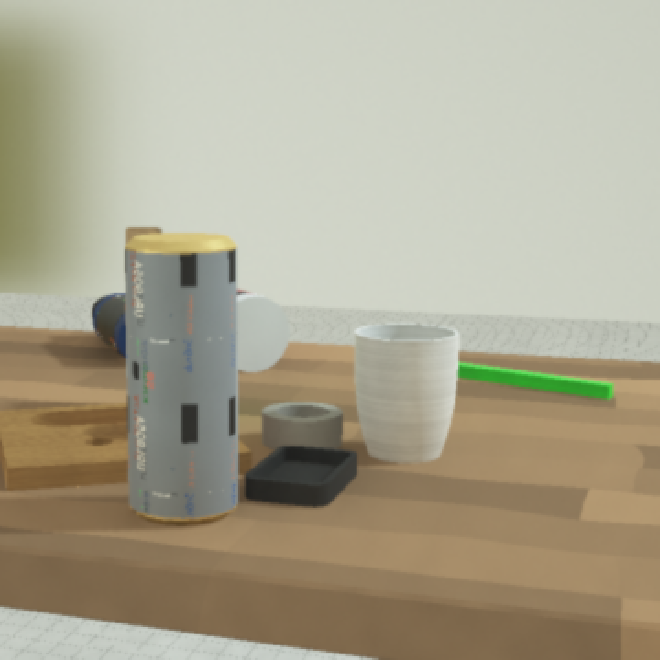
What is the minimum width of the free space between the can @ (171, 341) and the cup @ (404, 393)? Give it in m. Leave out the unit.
0.105
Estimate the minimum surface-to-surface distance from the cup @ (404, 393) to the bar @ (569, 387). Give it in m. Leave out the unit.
0.179
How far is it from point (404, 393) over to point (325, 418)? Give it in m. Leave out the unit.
0.056
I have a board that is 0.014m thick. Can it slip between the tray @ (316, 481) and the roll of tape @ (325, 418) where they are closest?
yes
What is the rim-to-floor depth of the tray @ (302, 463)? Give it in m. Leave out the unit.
0.008
